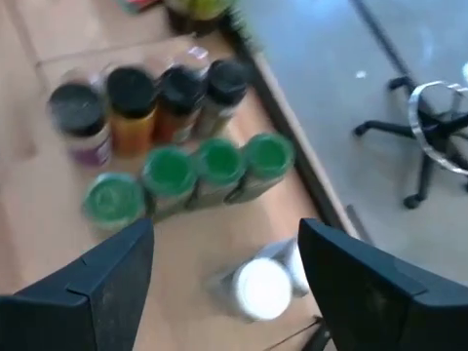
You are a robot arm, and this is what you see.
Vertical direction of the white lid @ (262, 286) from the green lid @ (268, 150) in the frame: down
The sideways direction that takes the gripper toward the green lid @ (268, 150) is right.
